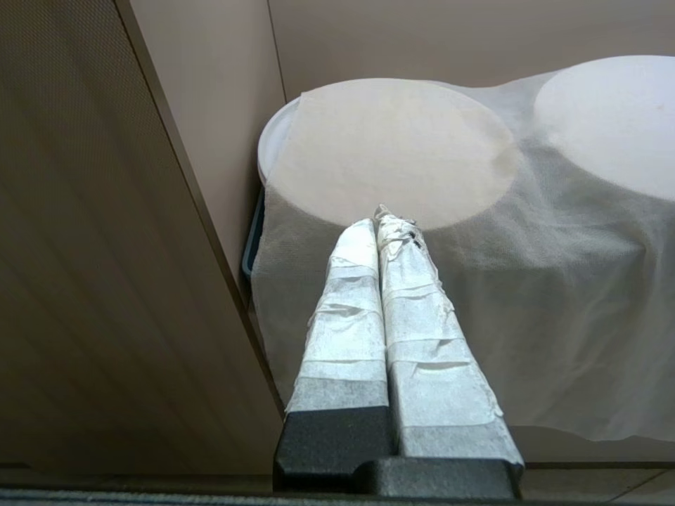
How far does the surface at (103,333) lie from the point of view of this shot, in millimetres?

about 407 mm

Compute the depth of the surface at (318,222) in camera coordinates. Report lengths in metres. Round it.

about 0.36 m

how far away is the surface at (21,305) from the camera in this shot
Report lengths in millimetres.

about 381 mm

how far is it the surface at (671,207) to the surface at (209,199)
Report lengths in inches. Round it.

about 14 in

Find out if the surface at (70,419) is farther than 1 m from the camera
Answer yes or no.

no

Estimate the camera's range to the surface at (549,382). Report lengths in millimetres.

about 449 mm

